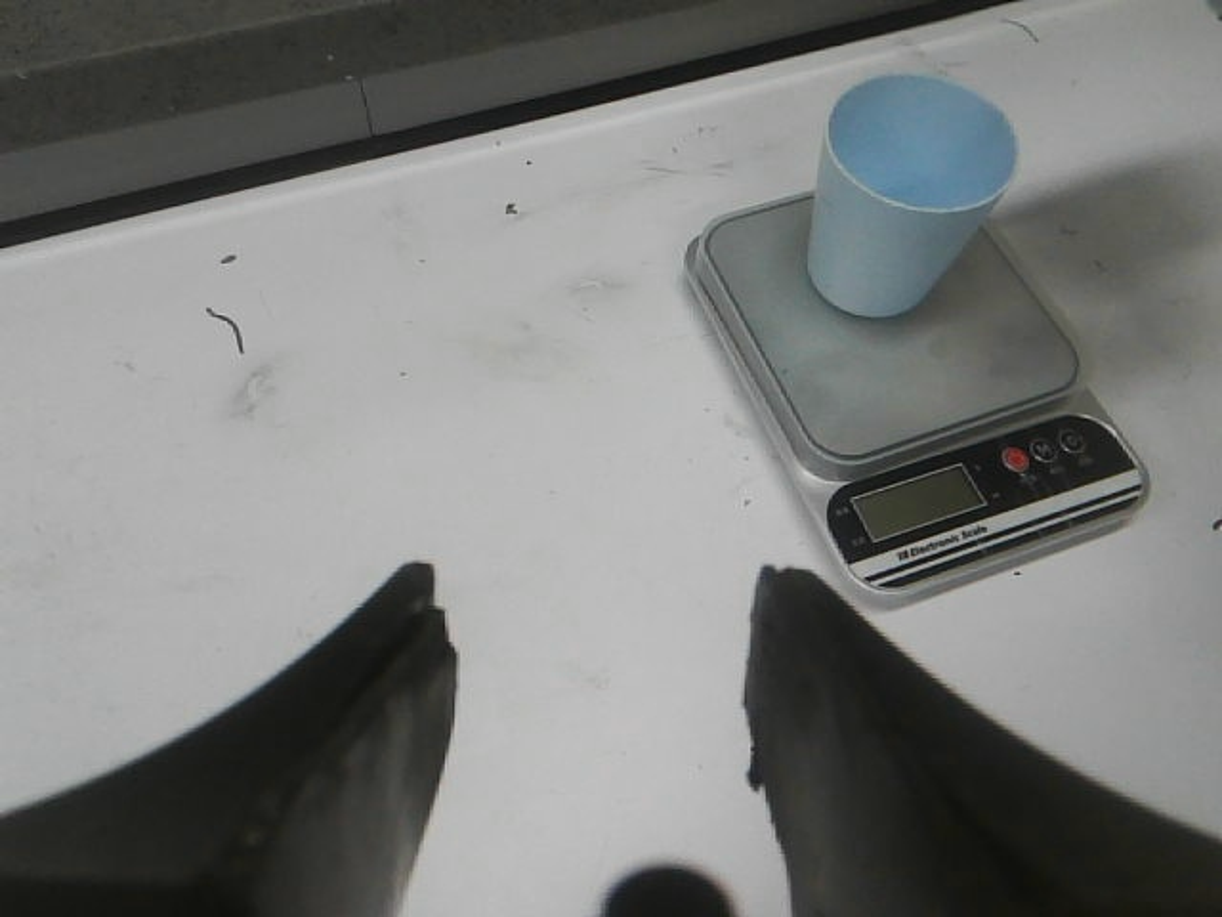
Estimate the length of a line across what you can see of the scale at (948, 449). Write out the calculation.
Actual span ≈ 14.3 cm
Opposite edges: (776, 445), (1044, 306)
Span in the image = √((1044 - 776)² + (445 - 306)²) = 302 px
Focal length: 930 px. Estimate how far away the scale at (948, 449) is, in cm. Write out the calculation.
Distance from the camera = focal length × actual span / span in the image = 930 × 14.3 / 302 = 44.0 cm
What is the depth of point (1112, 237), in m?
0.507
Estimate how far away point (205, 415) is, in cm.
43.2
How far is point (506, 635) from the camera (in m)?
0.383
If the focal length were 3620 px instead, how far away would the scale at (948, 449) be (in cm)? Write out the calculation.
Distance from the camera = focal length × actual span / span in the image = 3620 × 14.3 / 302 = 171.4 cm
